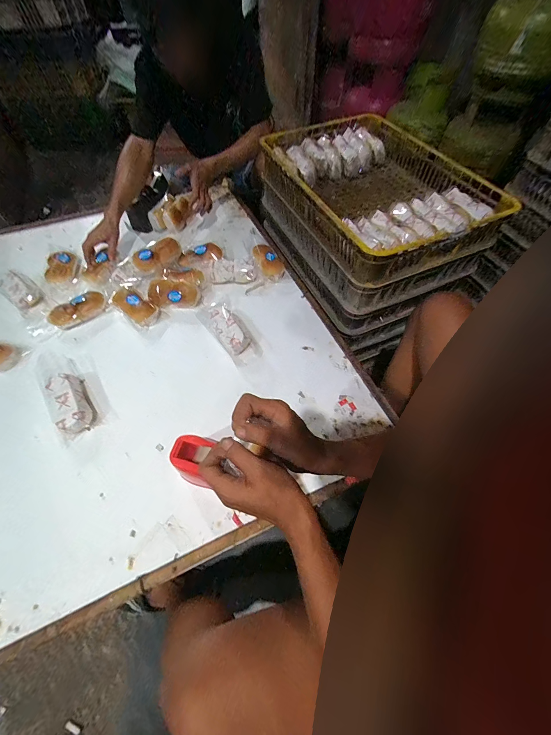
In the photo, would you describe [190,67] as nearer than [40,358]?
No

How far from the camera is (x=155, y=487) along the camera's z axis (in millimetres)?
578

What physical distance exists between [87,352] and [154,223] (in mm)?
544

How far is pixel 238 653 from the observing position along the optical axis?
0.313 meters

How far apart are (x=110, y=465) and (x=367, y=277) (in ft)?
2.220

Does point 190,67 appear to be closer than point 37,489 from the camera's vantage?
No

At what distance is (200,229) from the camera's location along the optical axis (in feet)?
3.403

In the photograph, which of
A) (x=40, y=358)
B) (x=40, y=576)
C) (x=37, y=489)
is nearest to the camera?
(x=40, y=576)

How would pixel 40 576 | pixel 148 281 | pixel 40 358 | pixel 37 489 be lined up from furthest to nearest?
pixel 148 281 → pixel 40 358 → pixel 37 489 → pixel 40 576

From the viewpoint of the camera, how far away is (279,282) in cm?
85.9

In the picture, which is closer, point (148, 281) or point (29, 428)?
point (29, 428)

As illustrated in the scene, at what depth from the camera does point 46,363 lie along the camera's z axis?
69.9 centimetres

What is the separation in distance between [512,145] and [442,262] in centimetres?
47.2

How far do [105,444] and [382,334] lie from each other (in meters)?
0.791

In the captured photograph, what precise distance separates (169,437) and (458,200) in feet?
2.925

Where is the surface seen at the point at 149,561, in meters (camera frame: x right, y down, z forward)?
(-0.228, 0.349, 0.519)

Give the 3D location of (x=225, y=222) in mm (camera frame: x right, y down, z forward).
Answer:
(-184, -530, 1052)

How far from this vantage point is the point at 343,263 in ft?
2.186

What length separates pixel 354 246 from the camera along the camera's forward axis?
1.972ft

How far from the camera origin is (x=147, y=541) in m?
0.534

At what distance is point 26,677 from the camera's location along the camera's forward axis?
2.062 ft

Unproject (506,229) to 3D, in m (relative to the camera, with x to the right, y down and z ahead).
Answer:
(0.654, -0.390, 0.814)

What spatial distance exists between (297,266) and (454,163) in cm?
50.1
